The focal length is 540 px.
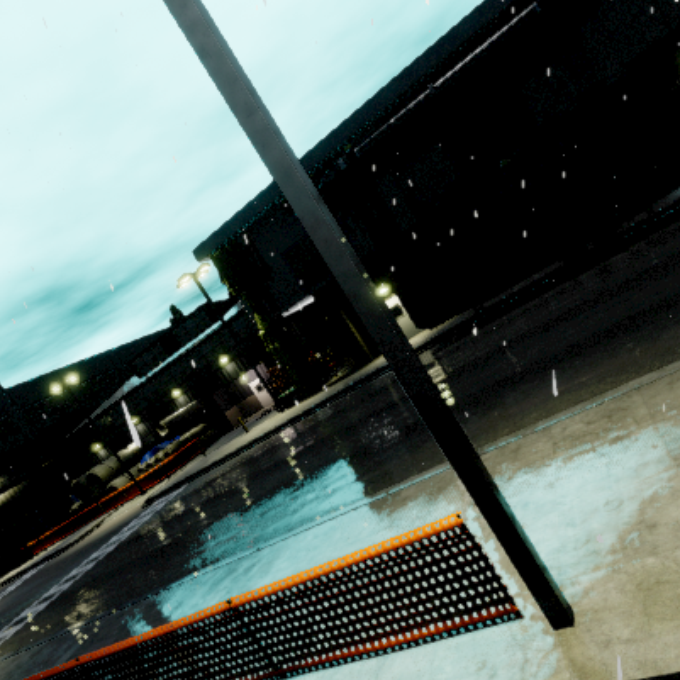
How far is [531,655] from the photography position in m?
4.11

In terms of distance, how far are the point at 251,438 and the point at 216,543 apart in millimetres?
16082

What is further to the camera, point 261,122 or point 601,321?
point 601,321

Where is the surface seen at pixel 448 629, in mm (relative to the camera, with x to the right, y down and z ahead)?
(1021, 2756, 4823)

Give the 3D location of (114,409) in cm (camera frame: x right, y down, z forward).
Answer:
(-2123, 676, 4993)

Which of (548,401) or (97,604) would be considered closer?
(548,401)

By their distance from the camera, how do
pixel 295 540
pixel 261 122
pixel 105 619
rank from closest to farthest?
pixel 261 122 < pixel 295 540 < pixel 105 619

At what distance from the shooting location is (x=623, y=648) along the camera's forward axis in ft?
12.2

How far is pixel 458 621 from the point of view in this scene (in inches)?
197

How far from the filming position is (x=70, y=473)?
53.9 m

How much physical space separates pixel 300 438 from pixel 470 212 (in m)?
14.1

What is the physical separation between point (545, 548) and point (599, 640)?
4.86ft

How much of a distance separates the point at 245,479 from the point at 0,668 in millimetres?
9795

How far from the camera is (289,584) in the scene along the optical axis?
5338 mm

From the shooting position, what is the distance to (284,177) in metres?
4.06

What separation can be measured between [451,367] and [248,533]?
8.54 m

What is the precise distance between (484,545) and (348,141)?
82.1 feet

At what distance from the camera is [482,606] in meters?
4.72

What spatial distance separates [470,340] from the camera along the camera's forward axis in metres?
20.5

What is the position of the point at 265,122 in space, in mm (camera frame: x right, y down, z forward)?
(-530, -1470, 4013)

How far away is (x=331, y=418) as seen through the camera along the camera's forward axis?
22462mm

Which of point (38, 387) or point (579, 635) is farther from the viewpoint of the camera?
point (38, 387)

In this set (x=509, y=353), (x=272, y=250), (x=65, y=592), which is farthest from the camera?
(x=272, y=250)
